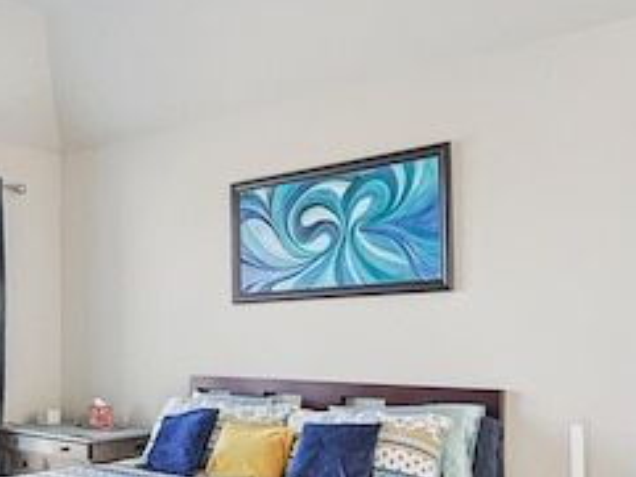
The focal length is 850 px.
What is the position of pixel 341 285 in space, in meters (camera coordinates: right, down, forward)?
(0.10, 0.25, 4.59)

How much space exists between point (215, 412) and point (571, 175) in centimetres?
195

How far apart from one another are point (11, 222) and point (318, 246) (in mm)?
2219

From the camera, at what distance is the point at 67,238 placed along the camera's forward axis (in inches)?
230

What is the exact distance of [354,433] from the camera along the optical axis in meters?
3.73

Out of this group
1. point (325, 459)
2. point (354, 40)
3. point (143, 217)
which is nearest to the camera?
point (325, 459)

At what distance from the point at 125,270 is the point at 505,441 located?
2623 millimetres

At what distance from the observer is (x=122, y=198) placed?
557 centimetres

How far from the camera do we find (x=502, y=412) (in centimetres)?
411

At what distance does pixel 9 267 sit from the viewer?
18.0 ft

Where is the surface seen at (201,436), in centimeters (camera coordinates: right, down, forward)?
(-57, 98, 414)

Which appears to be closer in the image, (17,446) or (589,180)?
(589,180)

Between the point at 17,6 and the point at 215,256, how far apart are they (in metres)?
1.85

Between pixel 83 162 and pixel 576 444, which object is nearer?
pixel 576 444

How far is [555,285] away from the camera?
4079mm

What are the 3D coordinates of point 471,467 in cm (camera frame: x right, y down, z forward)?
(65, 103, 396)

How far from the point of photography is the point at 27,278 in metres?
5.61

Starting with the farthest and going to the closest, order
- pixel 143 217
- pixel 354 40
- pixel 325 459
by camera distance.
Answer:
pixel 143 217 → pixel 354 40 → pixel 325 459

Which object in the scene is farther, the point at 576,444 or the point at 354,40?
the point at 354,40

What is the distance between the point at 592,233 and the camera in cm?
402

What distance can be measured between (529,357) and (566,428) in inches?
13.5

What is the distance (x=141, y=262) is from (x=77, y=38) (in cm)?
144

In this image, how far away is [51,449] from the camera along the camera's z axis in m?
4.83
